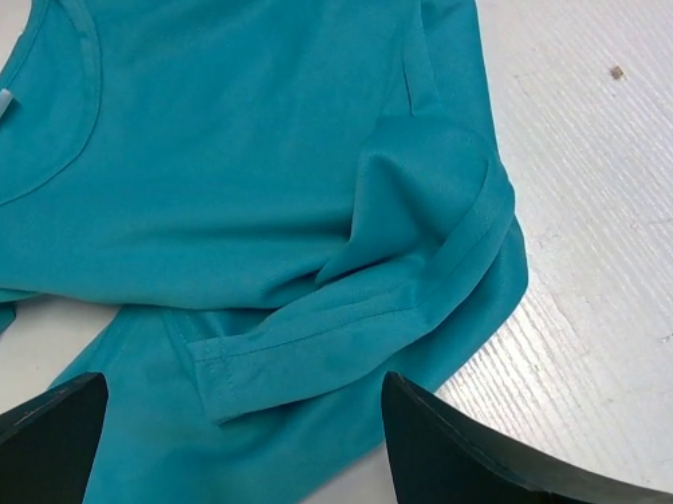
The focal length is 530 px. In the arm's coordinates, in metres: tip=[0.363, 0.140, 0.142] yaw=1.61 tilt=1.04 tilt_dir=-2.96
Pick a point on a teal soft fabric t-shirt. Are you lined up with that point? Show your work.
Teal soft fabric t-shirt: pixel (268, 174)
Spot straight below the gripper: (298, 393)
Gap right in the picture ≈ -0.021 m
Gap up in the picture ≈ 0.120 m
Picture right, in the arm's axes = (cos(yaw), sin(yaw)) = (cos(1.61), sin(1.61)) = (-0.039, 0.999)
Picture up, in the arm's axes = (-sin(yaw), cos(yaw)) = (-0.999, -0.039)
Move = gap right * picture right + gap up * picture up = -0.021 * (-0.039, 0.999) + 0.120 * (-0.999, -0.039) = (-0.119, -0.026) m
Goal = tip + move = (0.363, 0.140) + (-0.119, -0.026) = (0.244, 0.114) m
Length of the move = sqrt((-0.119)^2 + (-0.026)^2) = 0.122 m
Lined up (within 0.02 m)? 0.122 >= 0.02, so no
